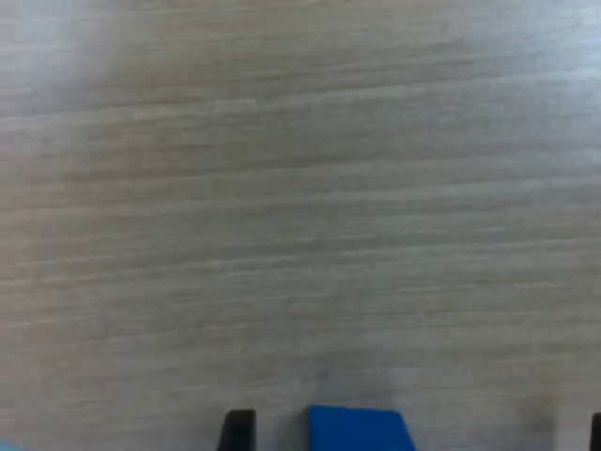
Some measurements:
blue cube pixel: column 359, row 431
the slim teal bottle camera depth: Not visible.
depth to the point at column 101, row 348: 0.157 m.
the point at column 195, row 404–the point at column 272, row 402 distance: 0.021 m.
